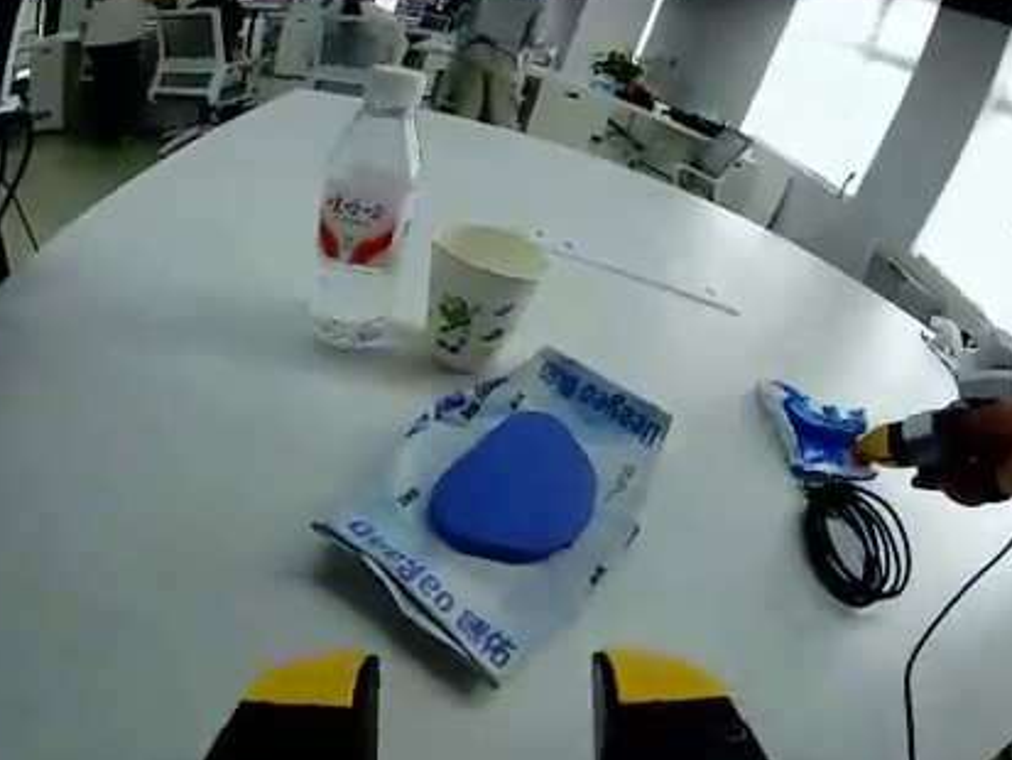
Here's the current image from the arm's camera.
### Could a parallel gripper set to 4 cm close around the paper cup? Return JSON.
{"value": false}

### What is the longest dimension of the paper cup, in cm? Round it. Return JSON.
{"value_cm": 10}

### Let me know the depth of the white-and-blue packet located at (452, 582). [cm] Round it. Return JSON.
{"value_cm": 22}

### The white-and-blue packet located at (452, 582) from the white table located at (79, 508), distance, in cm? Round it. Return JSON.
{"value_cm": 19}

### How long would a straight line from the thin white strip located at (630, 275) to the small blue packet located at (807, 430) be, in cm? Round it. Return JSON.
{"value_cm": 26}

